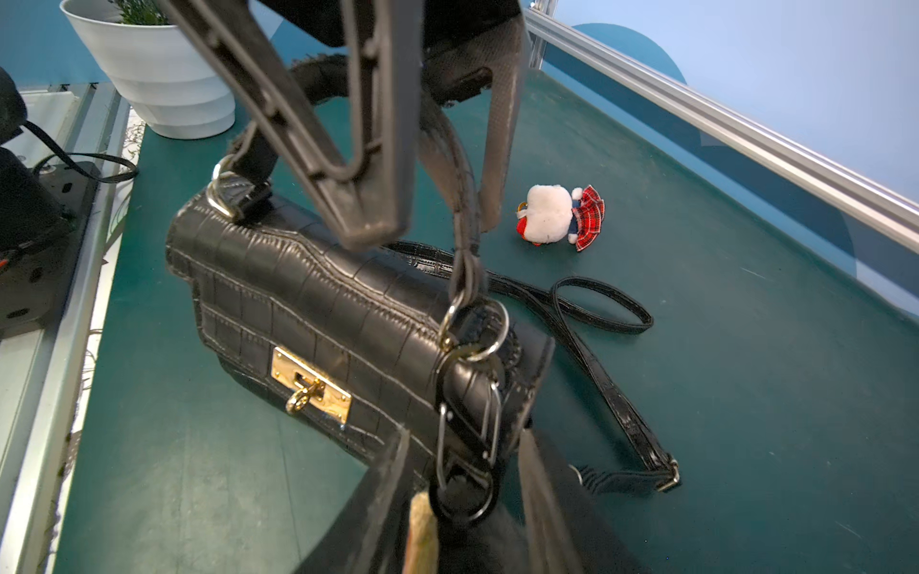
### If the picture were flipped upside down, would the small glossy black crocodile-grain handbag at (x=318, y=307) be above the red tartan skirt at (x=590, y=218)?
yes

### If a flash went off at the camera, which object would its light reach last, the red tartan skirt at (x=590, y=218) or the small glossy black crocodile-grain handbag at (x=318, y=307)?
the red tartan skirt

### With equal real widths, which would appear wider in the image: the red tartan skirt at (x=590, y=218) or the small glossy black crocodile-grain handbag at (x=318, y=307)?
the small glossy black crocodile-grain handbag

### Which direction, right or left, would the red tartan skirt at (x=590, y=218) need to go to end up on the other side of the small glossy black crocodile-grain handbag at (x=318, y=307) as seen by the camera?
left

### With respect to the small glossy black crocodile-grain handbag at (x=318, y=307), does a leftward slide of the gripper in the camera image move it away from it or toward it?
toward it

